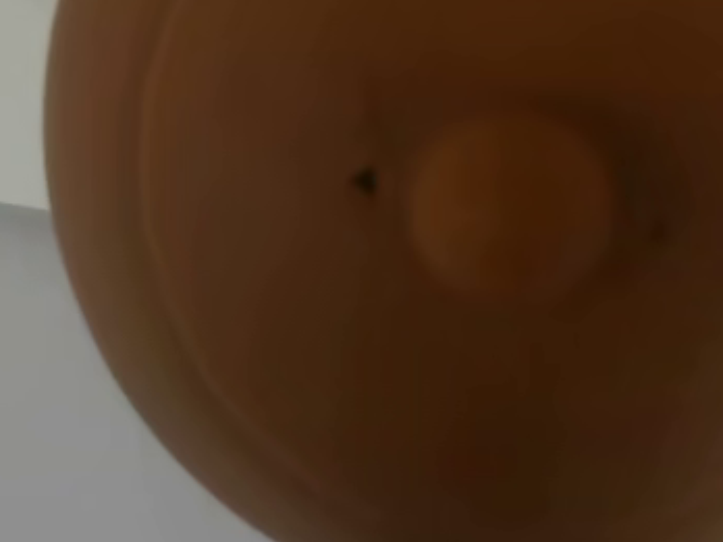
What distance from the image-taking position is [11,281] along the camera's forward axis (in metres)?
0.390

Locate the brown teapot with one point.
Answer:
(532, 214)

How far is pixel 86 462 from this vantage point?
395 millimetres

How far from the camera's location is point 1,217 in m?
0.387

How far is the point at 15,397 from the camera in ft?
1.289

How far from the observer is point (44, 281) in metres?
0.390

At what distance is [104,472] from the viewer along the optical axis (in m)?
0.395
